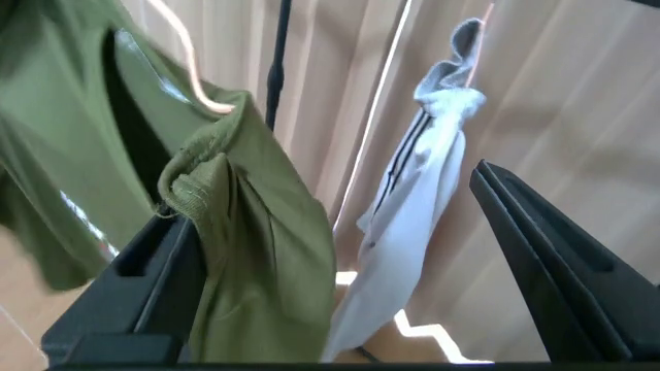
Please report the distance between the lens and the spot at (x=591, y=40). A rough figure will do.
About 20 inches.
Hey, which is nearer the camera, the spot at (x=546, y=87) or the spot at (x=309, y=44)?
The spot at (x=546, y=87) is closer.
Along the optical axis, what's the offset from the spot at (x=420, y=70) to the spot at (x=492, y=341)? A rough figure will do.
Approximately 13 inches.
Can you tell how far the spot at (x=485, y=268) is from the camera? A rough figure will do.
34 inches.
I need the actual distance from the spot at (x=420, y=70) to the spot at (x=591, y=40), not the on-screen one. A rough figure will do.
approx 11 inches
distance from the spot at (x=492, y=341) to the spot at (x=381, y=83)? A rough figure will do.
They're about 33 inches apart.
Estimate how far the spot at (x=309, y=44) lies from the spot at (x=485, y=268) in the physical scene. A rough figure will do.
About 27 inches.
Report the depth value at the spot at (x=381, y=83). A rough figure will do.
Around 29 inches.
